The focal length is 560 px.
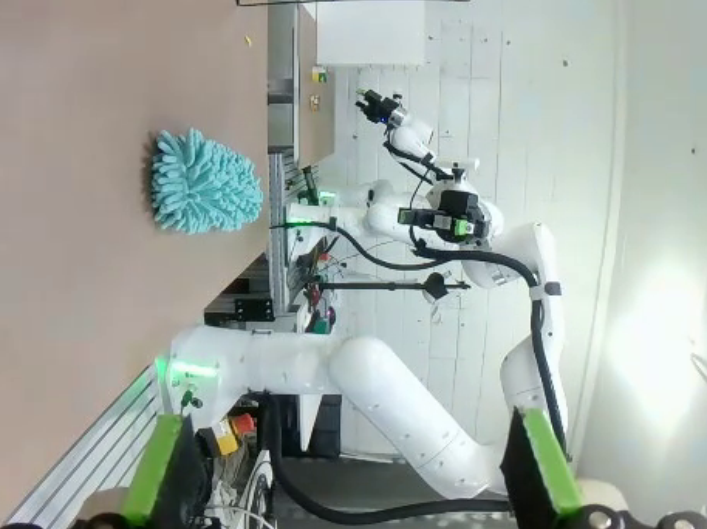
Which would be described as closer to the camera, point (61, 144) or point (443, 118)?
point (61, 144)

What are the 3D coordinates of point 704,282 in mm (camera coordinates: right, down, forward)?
(2027, 94, 2808)

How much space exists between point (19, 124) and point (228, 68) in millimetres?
492

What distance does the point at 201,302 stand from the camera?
71.5 centimetres

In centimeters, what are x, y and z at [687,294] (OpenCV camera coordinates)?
(201.3, 17.3, 297.3)

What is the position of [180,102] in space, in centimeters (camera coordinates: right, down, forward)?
(-19.9, -18.7, 61.1)

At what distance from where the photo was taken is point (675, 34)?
2.86 m

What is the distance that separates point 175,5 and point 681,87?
10.788 feet

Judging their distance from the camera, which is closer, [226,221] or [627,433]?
[226,221]

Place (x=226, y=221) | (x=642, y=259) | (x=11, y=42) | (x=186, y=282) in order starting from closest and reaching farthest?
(x=11, y=42) → (x=186, y=282) → (x=226, y=221) → (x=642, y=259)

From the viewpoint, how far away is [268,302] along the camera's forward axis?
2.05m

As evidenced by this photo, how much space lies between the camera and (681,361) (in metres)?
3.02

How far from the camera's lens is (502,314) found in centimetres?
393.5

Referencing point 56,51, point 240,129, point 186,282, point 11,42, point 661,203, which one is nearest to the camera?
point 11,42

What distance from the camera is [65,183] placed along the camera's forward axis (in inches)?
15.38

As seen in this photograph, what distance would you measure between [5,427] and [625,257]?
13.093ft

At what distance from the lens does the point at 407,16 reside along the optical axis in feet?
7.66

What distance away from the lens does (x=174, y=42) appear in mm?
576

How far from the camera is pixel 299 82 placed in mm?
1924

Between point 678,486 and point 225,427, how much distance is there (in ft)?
10.31

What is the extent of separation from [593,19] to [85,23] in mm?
3805

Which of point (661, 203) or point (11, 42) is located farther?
point (661, 203)

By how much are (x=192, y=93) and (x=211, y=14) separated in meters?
0.13
